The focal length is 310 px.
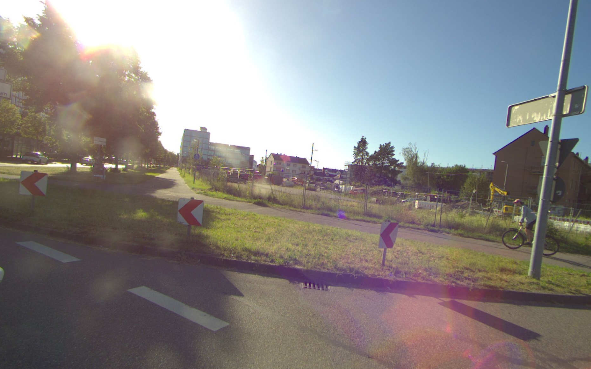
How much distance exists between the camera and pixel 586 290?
645cm

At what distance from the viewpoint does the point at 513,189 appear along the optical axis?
47.9 meters

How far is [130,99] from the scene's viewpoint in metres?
23.9

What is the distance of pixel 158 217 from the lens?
9.25 metres

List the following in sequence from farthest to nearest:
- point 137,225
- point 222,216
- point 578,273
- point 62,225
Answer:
1. point 222,216
2. point 578,273
3. point 137,225
4. point 62,225

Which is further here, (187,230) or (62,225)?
(187,230)

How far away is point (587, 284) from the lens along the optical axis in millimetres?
6845

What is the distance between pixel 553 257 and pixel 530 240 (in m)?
0.92

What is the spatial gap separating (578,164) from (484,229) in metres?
46.1

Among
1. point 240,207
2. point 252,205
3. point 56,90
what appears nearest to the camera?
point 240,207

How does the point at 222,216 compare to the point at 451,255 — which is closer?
the point at 451,255

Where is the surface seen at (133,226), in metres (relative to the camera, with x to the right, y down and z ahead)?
(-3.69, 0.92, 7.17)

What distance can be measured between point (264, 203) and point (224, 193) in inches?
213

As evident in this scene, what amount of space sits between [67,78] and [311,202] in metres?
17.0

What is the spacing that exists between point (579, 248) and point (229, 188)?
1904 cm

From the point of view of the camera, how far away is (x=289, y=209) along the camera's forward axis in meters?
17.1

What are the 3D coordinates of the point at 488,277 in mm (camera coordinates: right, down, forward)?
(3946, 1835, 6328)

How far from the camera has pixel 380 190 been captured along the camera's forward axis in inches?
2765

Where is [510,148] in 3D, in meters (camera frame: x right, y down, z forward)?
(33.45, -5.35, 48.70)

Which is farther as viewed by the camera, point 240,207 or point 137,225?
point 240,207

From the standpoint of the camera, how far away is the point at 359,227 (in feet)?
44.3

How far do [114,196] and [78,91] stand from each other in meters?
11.4

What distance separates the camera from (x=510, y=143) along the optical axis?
4868cm
